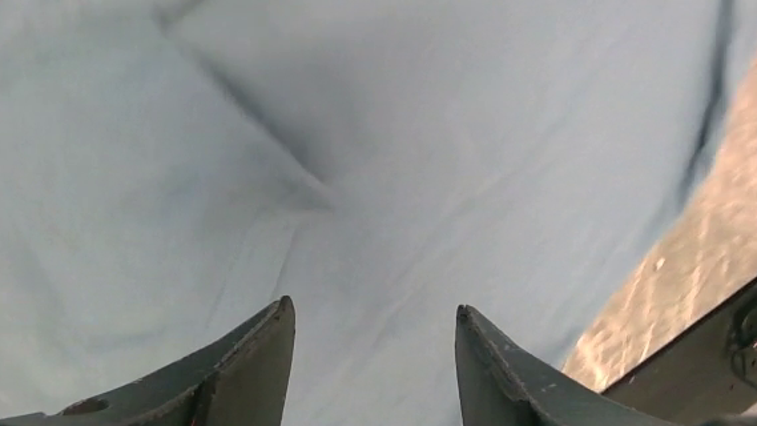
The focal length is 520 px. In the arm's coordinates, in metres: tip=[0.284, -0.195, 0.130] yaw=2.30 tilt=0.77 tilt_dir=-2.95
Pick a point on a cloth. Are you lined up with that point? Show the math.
Cloth: at (389, 129)
Going straight down, the gripper lands at: (276, 235)
Error right in the picture ~ 0.060 m
Error up in the picture ~ 0.051 m
Picture right, in the arm's axes = (cos(yaw), sin(yaw)) = (cos(2.30), sin(2.30)) = (-0.666, 0.746)
Picture up, in the arm's axes = (-sin(yaw), cos(yaw)) = (-0.746, -0.666)
Move = error right * picture right + error up * picture up = 0.060 * (-0.666, 0.746) + 0.051 * (-0.746, -0.666) = (-0.078, 0.011) m
New position = tip + move = (0.284, -0.195) + (-0.078, 0.011) = (0.206, -0.184) m
Distance to move = sqrt((-0.078)**2 + 0.011**2) = 0.079 m
Lined up (within 0.02 m)? 0.079 >= 0.02, so no
